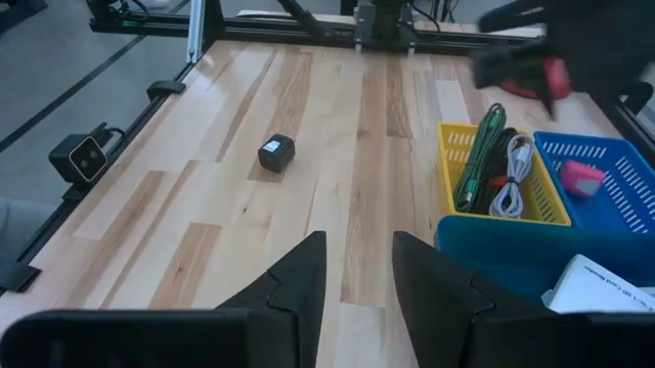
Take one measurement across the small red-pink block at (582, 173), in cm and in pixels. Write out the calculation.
Physical span ≈ 4.0 cm
Opposite edges: (574, 193), (587, 163)
Span in the image = √((587 − 574)² + (193 − 163)²) = 33 px
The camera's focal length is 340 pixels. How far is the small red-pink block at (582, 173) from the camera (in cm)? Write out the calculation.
Depth = focal length × physical span / span in the image = 340 × 4.0 / 33 = 41.2 cm
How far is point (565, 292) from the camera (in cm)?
28.7
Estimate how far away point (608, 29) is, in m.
0.235
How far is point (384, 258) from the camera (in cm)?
34.7
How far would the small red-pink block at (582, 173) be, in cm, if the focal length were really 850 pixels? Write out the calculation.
Depth = focal length × physical span / span in the image = 850 × 4.0 / 33 = 103.0 cm
